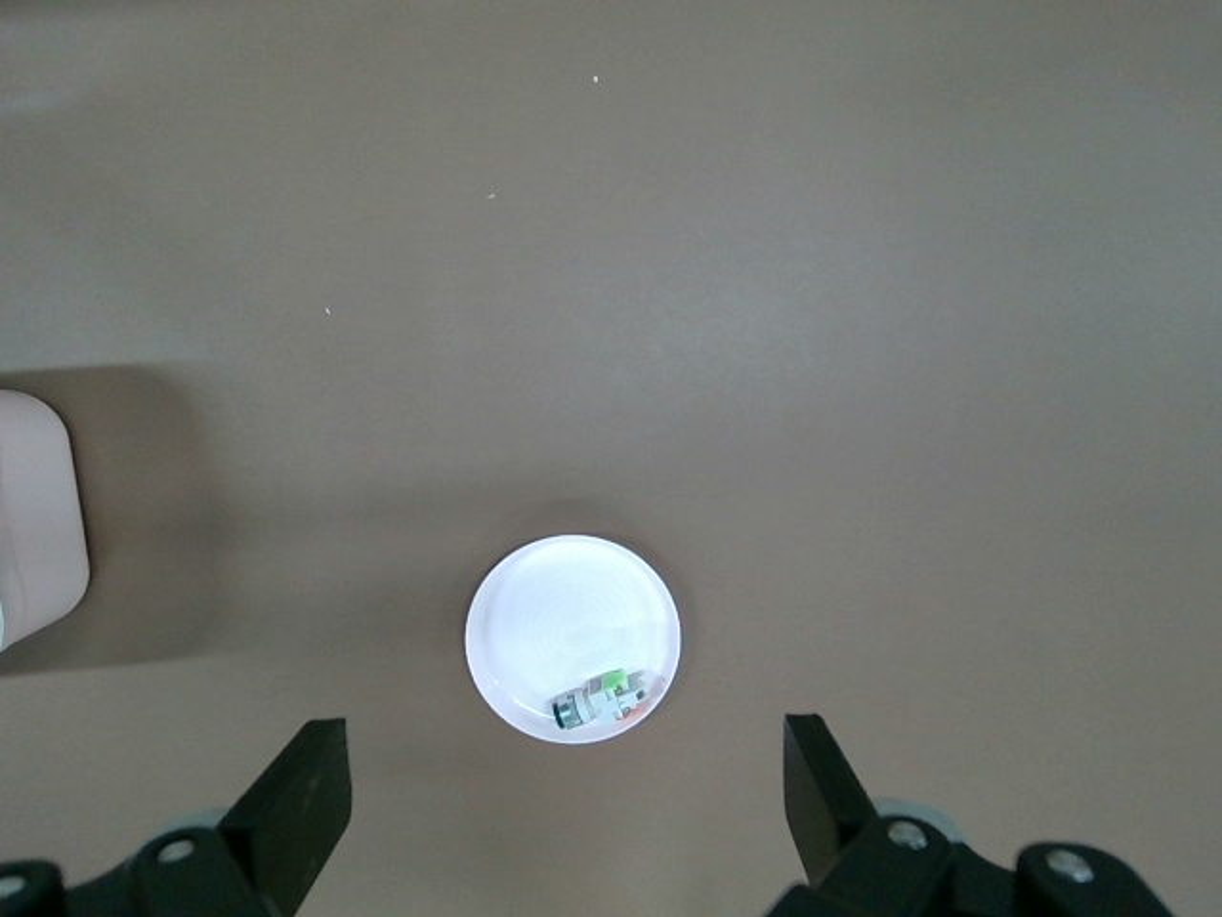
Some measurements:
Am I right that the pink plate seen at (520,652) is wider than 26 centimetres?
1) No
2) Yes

1

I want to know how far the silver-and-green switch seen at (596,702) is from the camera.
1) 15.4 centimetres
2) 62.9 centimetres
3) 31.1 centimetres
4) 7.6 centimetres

2

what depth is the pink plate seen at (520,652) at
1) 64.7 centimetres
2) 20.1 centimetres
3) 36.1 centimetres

1

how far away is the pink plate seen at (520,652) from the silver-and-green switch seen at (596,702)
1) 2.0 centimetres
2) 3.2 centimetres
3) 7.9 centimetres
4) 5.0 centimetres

3

